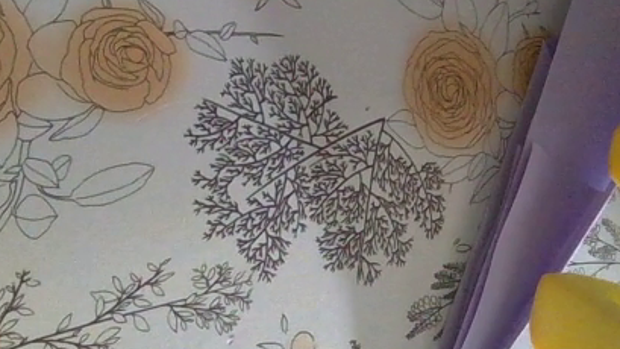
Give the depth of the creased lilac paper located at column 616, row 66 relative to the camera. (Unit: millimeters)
214
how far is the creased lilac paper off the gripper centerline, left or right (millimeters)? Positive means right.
+132
